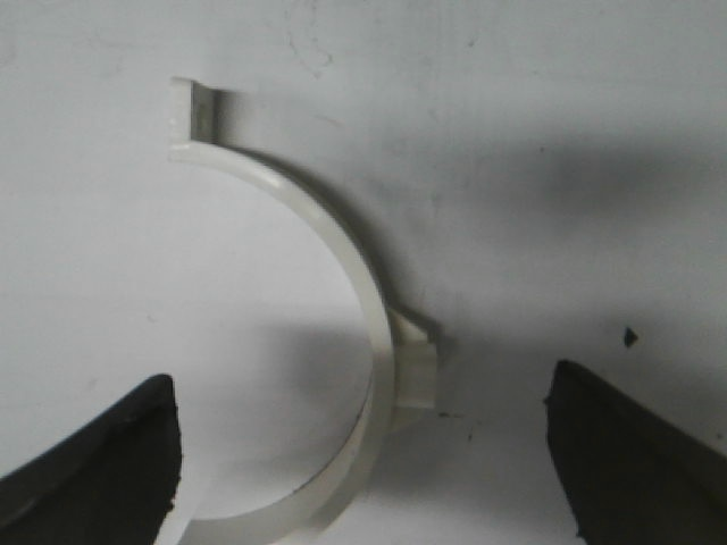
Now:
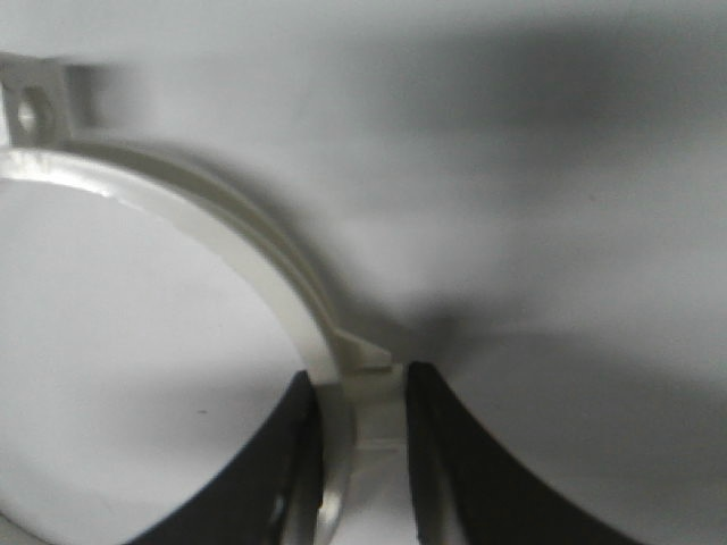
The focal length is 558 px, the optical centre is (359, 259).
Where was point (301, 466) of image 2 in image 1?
on the gripper
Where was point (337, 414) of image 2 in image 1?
moved
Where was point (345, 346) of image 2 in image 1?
moved
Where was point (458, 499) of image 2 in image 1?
on the gripper
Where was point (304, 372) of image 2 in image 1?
on the gripper
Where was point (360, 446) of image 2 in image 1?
moved
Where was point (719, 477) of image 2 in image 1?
out of view
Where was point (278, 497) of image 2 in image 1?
on the gripper
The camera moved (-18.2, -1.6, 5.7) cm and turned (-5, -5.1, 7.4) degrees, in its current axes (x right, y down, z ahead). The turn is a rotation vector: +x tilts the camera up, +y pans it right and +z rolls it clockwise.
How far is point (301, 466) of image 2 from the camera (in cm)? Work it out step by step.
Match in image 1: it moves with the camera, so can't triangulate
Estimated depth: about 8.1 cm
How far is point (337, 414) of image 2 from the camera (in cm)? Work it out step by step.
Match in image 1: it moved, so can't triangulate
Estimated depth: about 11.3 cm
